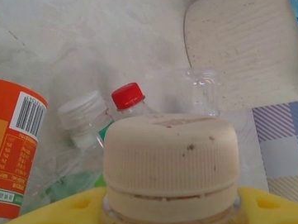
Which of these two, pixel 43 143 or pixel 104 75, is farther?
pixel 104 75

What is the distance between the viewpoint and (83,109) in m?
0.271

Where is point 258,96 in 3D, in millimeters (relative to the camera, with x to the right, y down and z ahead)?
(177, -25, 513)

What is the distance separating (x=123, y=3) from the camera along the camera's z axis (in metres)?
0.418

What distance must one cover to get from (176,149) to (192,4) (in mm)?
544

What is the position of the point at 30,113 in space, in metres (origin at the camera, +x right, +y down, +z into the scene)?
(-0.073, 0.000, 0.208)

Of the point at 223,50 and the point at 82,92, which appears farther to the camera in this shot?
the point at 223,50

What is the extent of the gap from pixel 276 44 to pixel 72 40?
0.921 ft

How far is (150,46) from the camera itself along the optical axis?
448mm

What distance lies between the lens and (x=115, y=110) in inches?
13.54

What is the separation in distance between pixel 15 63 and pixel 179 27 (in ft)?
1.053

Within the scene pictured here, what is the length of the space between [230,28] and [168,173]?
0.453 meters

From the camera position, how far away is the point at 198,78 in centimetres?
53.2

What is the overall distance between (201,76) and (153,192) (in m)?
0.472

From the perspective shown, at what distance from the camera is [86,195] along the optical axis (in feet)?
0.287

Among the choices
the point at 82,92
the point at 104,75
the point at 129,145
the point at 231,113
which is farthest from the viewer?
the point at 231,113

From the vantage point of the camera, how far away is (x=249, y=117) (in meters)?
0.715

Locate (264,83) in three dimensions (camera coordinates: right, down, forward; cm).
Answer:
(17.7, -4.3, 48.5)

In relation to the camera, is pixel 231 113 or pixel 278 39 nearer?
pixel 278 39

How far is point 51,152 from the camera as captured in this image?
28.8cm

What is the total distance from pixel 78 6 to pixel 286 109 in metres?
0.570

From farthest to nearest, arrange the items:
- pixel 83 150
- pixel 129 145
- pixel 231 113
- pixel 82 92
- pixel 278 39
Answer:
pixel 231 113 > pixel 278 39 > pixel 82 92 > pixel 83 150 > pixel 129 145

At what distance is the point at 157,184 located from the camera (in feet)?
0.224
